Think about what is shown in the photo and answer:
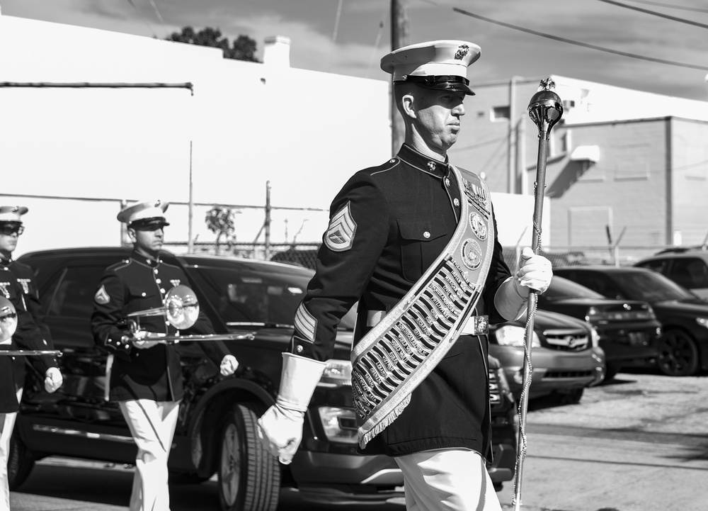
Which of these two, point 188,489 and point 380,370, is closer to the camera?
point 380,370

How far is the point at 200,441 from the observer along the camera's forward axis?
657cm

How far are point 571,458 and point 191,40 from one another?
2098 inches

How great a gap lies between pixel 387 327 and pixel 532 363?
771cm

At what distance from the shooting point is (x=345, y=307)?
3.22 meters

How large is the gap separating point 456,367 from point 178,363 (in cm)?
306

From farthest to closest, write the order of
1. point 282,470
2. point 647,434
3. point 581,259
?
point 581,259
point 647,434
point 282,470

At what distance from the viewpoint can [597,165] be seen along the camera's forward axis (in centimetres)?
4300

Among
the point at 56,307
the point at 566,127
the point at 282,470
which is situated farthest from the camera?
the point at 566,127

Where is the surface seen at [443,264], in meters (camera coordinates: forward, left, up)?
(3.34, -0.29, -0.03)

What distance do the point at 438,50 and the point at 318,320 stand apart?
3.15 ft

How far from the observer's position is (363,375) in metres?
3.39

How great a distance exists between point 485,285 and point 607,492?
4137 mm

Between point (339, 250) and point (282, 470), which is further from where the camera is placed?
point (282, 470)

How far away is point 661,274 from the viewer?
15766 mm

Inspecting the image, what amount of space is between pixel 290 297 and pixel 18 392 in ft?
6.64

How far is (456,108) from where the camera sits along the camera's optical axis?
135 inches

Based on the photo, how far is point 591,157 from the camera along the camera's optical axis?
42156 millimetres

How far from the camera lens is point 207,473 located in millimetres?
6594

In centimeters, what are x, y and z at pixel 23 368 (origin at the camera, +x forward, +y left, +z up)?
(625, 197, -68)

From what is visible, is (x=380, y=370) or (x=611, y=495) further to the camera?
(x=611, y=495)

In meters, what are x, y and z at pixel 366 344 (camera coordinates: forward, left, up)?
(3.37, -0.04, -0.29)

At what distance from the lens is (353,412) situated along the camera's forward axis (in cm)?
605
